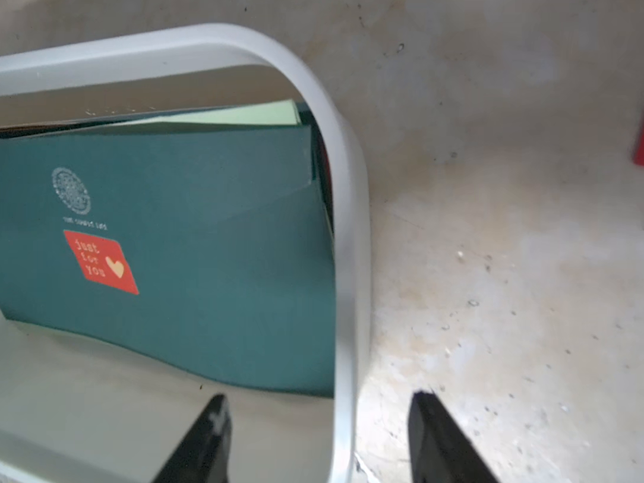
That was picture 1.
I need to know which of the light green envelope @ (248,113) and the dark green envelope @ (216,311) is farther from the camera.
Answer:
the dark green envelope
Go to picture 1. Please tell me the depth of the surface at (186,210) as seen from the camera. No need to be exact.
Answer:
14 centimeters
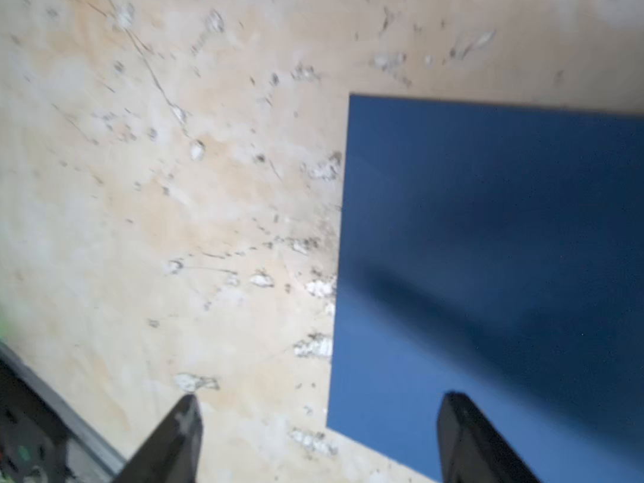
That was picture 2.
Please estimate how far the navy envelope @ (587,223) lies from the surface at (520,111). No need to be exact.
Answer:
3 centimeters
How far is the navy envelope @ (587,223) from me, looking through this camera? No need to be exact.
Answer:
10 centimeters
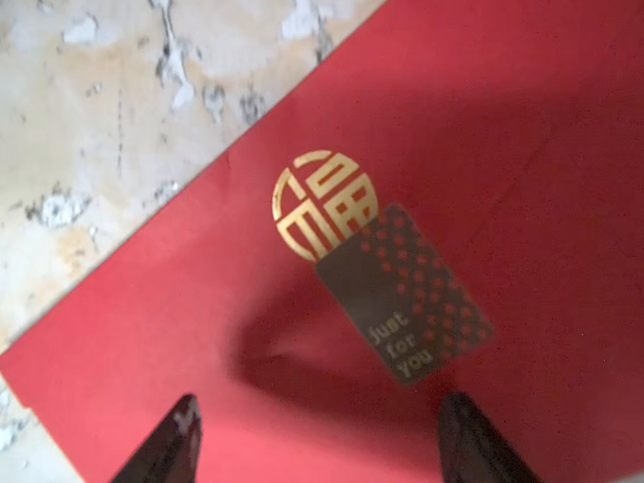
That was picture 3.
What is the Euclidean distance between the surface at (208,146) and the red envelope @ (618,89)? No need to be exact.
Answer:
9 centimeters
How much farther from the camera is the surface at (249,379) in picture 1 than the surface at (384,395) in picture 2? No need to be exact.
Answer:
4 centimeters
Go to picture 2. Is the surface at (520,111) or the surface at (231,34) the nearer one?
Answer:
the surface at (520,111)
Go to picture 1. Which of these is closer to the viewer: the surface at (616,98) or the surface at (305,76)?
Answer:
the surface at (305,76)
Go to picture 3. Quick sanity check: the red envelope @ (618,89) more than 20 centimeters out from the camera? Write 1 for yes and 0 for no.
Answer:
0
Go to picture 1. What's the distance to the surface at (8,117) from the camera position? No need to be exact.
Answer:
17 centimeters
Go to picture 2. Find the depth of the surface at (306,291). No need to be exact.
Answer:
14 centimeters
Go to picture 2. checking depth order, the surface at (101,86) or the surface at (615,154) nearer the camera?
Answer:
the surface at (615,154)
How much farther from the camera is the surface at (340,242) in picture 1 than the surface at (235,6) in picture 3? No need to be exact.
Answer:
3 centimeters
